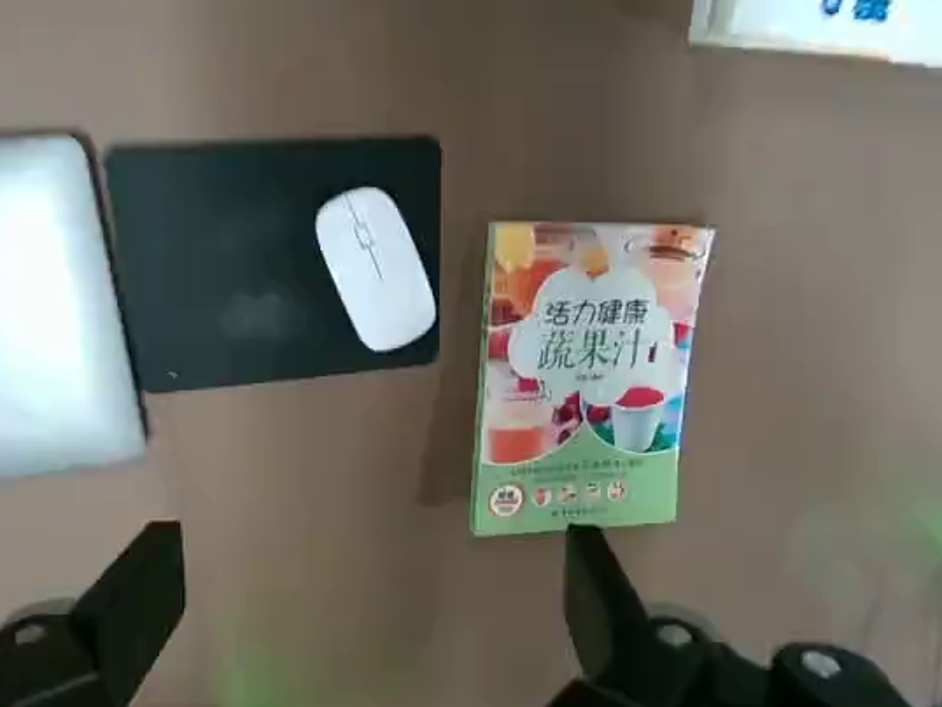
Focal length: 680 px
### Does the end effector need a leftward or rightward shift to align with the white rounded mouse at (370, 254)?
Left, as far as I can tell.

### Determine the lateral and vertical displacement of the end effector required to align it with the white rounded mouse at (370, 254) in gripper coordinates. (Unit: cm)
It's 2.5 cm to the left and 5.4 cm up in the gripper's frame.

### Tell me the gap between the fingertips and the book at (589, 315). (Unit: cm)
Around 38.0 cm, I'd say.

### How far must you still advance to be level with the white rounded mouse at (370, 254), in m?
Still 0.289 m.

